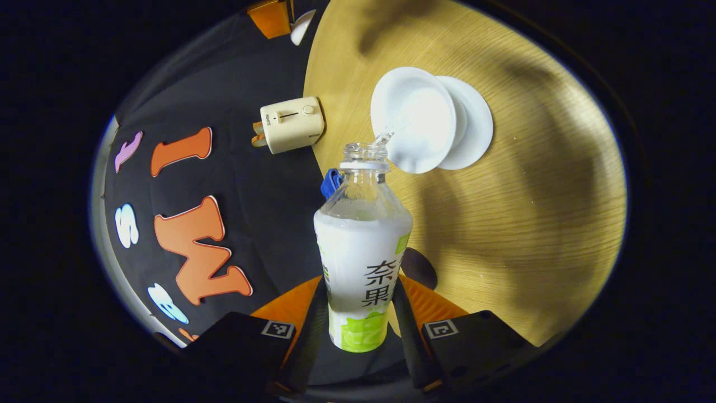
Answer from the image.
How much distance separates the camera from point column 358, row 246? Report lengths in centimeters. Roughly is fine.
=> Somewhere near 9 cm.
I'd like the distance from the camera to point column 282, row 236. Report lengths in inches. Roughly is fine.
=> Its depth is about 22 in.
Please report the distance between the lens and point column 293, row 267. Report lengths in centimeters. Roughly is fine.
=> Somewhere near 54 cm.
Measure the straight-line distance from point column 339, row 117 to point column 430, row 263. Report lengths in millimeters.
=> roughly 388 mm
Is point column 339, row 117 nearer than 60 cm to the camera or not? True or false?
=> true
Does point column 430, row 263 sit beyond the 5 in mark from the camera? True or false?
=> true
